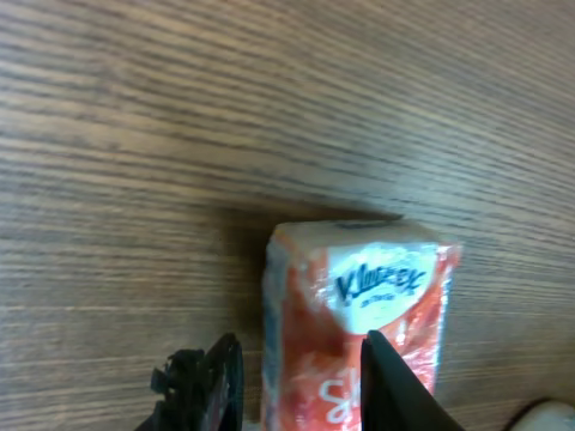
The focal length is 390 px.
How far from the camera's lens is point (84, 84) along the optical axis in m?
0.088

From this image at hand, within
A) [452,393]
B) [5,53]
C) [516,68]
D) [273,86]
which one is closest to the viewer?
[5,53]

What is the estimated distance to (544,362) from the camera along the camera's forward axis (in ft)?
0.641

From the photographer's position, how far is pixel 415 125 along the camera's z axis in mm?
126

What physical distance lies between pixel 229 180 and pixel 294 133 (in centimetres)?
2.3

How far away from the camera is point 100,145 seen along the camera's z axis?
0.303 feet

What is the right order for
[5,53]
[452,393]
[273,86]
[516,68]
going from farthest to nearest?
[452,393] > [516,68] > [273,86] > [5,53]

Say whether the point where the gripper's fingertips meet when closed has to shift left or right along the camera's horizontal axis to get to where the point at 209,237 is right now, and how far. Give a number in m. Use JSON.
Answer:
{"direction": "left", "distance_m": 0.025}

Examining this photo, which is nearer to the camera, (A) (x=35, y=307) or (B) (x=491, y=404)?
(A) (x=35, y=307)

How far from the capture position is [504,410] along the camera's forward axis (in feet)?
0.629

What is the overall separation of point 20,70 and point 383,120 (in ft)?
0.307

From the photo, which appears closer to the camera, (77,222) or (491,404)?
(77,222)

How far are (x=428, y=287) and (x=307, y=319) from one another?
37 millimetres

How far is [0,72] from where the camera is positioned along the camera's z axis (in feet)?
0.270

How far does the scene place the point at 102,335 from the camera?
0.104m

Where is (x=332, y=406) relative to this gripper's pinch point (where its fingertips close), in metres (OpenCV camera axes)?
(0.009, 0.017, 0.007)

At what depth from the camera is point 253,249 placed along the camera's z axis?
0.114 metres

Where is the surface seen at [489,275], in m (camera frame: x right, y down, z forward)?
(0.085, 0.026, 0.160)

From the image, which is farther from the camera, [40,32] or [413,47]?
[413,47]

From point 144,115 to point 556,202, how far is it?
0.170 m

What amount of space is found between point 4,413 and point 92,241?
0.160 ft

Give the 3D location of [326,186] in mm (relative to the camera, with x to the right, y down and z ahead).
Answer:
(12, -9, 118)

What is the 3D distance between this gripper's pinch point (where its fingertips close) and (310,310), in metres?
0.011

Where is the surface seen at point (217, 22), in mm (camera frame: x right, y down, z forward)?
(-17, -48, 96)

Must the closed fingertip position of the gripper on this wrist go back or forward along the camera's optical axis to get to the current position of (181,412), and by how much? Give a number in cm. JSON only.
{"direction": "back", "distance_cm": 3.3}

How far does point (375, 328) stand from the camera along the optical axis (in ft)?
0.333
